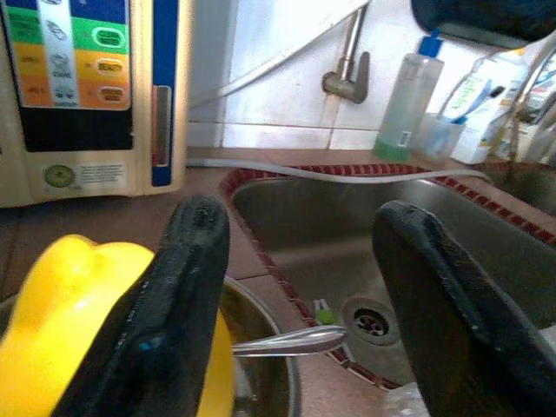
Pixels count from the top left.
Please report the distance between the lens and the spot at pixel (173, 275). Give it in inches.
Depth: 2.7 inches.
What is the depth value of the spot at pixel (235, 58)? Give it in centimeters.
The camera is 44.7 centimeters from the spot at pixel (235, 58).
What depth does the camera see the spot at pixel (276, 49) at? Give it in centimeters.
Somewhere near 46.6 centimeters.
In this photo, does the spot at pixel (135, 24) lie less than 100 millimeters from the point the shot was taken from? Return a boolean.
False
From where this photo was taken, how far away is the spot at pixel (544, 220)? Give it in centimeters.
About 51.5 centimeters.
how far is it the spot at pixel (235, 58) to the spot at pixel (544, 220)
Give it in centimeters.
Straight line: 50.3 centimeters.
